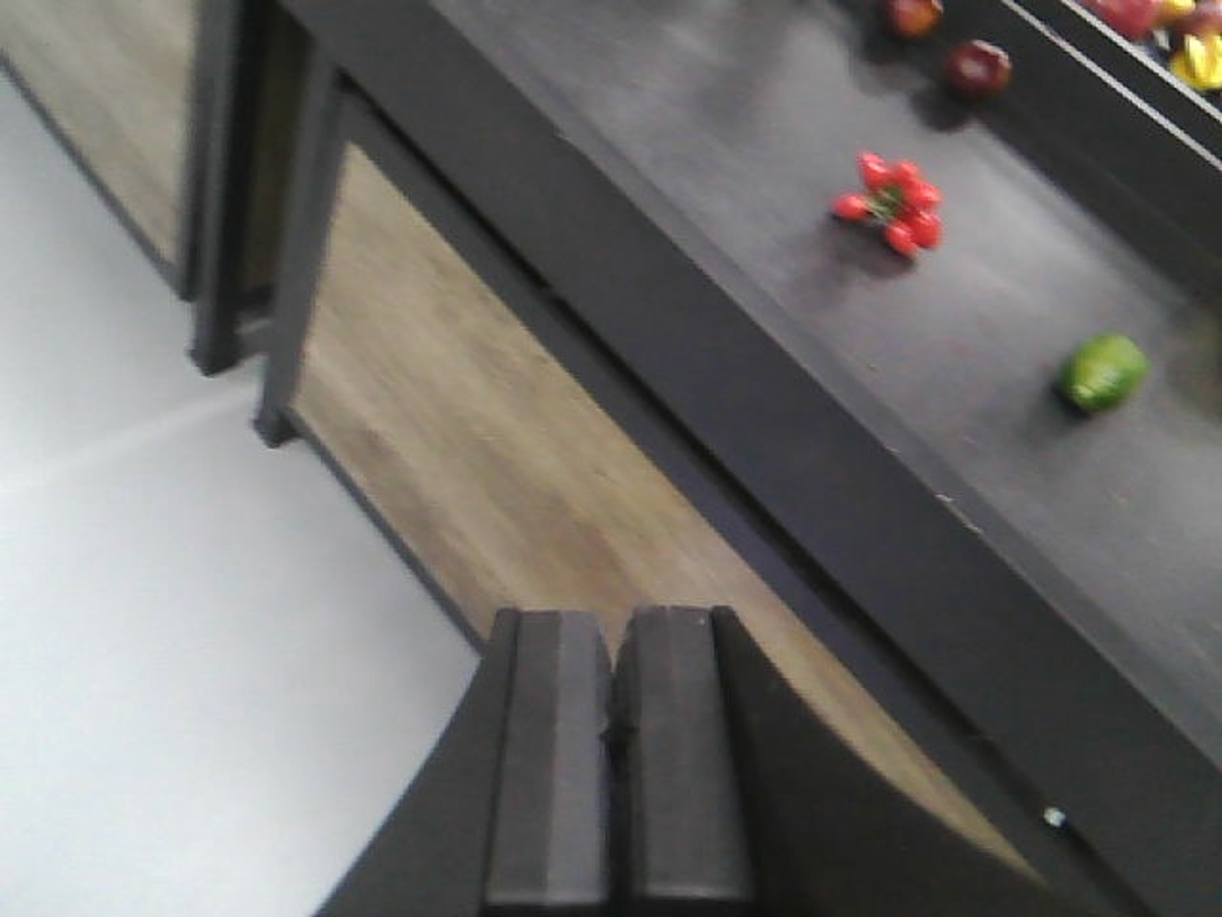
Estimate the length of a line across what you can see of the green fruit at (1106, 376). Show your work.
Physical size ≈ 4.9 cm
Opposite edges: (1079, 349), (1126, 396)
Size in the image = √((1126 − 1079)² + (396 − 349)²) = 66 px
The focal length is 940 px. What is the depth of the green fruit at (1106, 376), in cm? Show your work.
Depth = focal length × physical size / size in the image = 940 × 4.9 / 66 = 69.8 cm
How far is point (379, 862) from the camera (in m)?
0.076
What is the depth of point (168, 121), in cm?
108.7
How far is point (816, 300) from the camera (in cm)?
69.9
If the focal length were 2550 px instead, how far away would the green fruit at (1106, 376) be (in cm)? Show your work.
Depth = focal length × physical size / size in the image = 2550 × 4.9 / 66 = 189.3 cm
